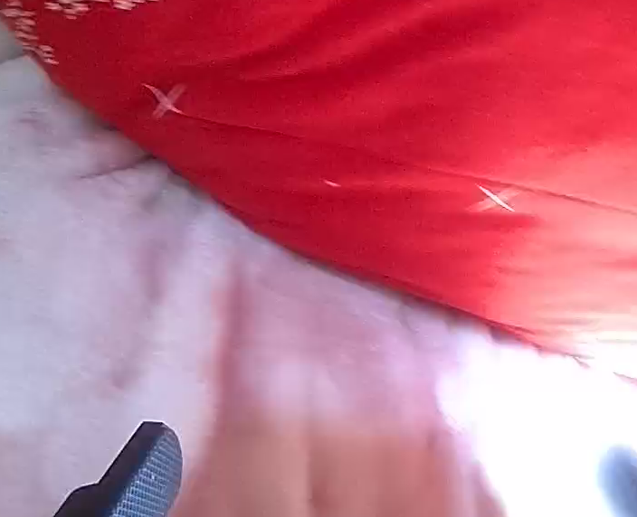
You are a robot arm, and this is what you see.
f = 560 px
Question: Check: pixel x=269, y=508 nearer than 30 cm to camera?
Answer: yes

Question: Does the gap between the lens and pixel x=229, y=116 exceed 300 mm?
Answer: no

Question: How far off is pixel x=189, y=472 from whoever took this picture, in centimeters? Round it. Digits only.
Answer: 16

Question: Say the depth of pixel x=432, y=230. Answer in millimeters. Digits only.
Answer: 230

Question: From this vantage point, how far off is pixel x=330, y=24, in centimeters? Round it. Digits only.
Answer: 16

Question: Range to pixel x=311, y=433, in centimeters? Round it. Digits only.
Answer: 20

